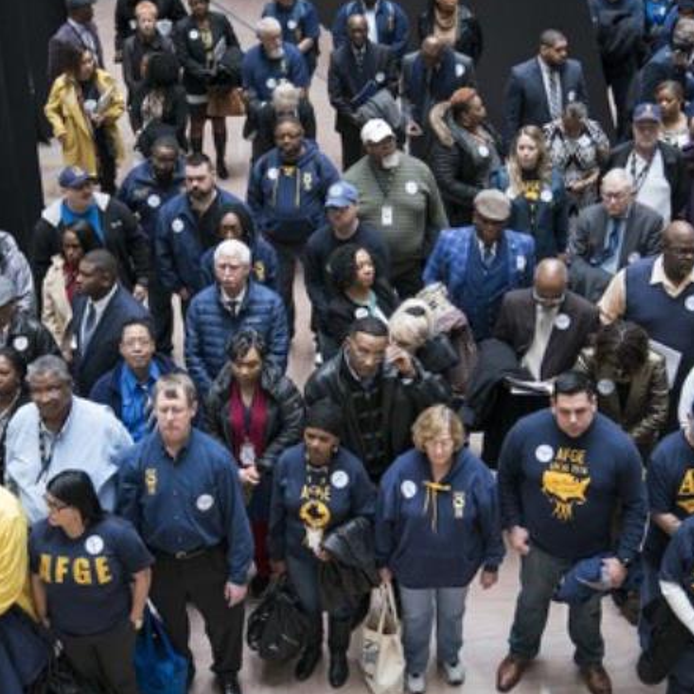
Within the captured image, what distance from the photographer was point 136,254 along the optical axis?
8.27 metres

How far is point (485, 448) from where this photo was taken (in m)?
7.41

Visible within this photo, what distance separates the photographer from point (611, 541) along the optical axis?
20.4ft

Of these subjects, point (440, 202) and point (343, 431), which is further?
point (440, 202)

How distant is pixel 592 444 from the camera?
5.95m

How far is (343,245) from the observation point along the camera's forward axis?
7.65m

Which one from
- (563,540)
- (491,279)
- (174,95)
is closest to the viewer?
(563,540)

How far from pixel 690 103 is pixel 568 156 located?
5.20 feet

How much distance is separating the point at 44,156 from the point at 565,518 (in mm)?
8228

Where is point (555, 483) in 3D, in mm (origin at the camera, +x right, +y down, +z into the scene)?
(935, 611, 6036)

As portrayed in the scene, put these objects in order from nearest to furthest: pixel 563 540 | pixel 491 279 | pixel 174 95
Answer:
pixel 563 540 < pixel 491 279 < pixel 174 95

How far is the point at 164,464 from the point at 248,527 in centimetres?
49

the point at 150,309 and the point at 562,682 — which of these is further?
the point at 150,309

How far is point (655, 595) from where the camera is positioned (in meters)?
5.96

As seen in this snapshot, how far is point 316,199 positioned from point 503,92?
3.36 meters

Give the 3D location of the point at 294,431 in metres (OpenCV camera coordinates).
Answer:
(-0.26, 0.41, 6.50)

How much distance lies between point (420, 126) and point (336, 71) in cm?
103

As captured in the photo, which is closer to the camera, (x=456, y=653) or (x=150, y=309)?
(x=456, y=653)

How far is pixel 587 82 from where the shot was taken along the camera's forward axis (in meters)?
10.9

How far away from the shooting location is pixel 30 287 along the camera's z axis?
778cm

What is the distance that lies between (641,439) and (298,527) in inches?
68.4

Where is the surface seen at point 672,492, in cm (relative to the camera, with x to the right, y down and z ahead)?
(145, 65, 603)

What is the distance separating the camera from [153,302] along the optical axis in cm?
873
